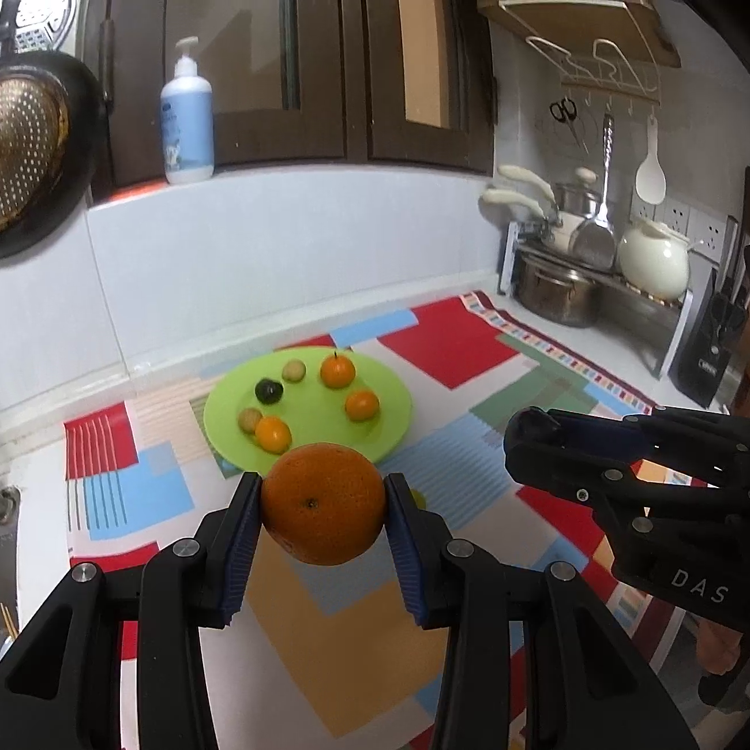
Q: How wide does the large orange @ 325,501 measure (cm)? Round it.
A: The large orange @ 325,501: about 4 cm.
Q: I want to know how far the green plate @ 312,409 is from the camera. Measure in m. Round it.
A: Around 0.38 m.
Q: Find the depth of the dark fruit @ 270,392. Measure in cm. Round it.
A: 38 cm, roughly.
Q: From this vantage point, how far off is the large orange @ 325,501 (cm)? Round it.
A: It's about 9 cm away.
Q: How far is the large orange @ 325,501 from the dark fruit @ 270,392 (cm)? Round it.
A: 29 cm
